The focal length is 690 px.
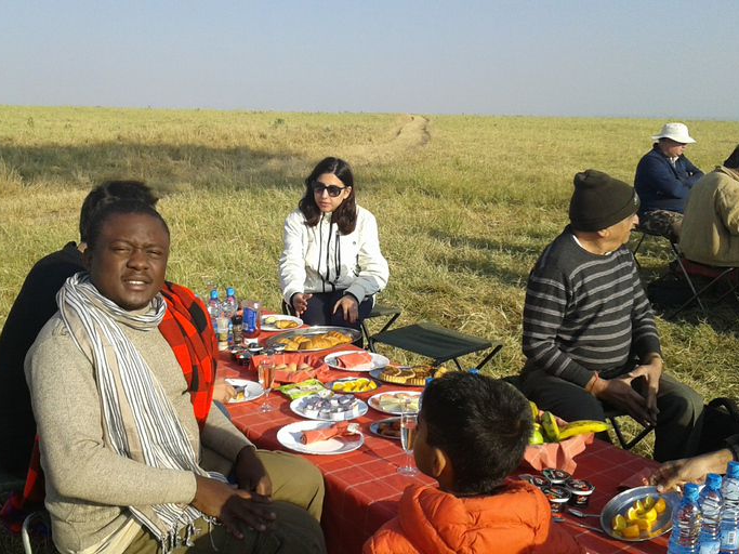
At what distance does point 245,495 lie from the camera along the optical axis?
234 cm

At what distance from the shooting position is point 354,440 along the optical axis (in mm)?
2672

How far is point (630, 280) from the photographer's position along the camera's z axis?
3.73m

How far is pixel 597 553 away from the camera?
1972mm

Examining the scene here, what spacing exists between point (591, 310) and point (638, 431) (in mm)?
1664

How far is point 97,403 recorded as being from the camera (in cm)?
215

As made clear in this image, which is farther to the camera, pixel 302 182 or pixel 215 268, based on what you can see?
pixel 302 182

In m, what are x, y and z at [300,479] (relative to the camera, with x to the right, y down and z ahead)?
(-0.25, 0.72, 2.45)

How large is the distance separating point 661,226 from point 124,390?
22.9 feet

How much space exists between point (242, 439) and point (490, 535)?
1.21 metres

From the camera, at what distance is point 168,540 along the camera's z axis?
86.7 inches

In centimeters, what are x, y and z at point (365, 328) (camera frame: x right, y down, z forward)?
(-3, 38, 513)

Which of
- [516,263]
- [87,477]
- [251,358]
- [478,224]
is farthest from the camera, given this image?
[478,224]

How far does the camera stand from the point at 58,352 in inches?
82.4

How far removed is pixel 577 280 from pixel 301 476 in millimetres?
1786

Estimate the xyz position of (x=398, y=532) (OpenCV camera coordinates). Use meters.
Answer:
(0.08, 0.68, 1.82)

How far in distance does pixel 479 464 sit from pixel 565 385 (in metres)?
1.81

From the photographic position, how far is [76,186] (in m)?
15.3

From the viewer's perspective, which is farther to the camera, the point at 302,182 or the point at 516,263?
the point at 302,182

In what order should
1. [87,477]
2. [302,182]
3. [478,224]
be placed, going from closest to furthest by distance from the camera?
[87,477] < [478,224] < [302,182]

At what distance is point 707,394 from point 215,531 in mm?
4169

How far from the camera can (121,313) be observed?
7.43 feet

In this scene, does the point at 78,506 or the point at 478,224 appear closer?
the point at 78,506
